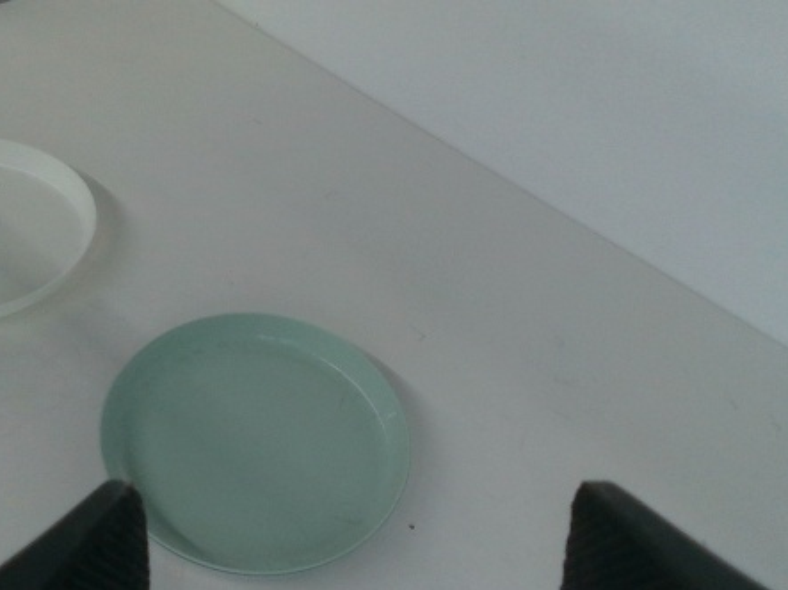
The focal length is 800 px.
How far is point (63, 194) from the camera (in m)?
0.630
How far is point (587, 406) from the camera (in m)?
0.559
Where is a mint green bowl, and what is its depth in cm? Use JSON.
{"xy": [258, 445], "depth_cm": 49.9}
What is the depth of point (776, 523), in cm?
51.6
